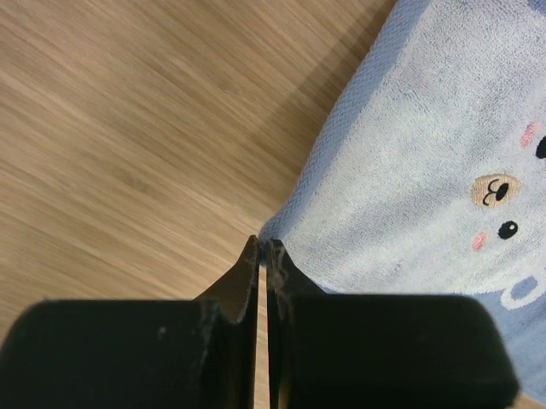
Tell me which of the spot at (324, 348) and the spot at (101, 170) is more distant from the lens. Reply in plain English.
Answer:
The spot at (101, 170), by depth.
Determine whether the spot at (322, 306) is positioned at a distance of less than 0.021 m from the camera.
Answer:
No.
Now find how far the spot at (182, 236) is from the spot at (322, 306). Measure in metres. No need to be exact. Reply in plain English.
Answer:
roughly 0.17 m
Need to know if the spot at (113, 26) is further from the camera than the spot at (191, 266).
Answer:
No.
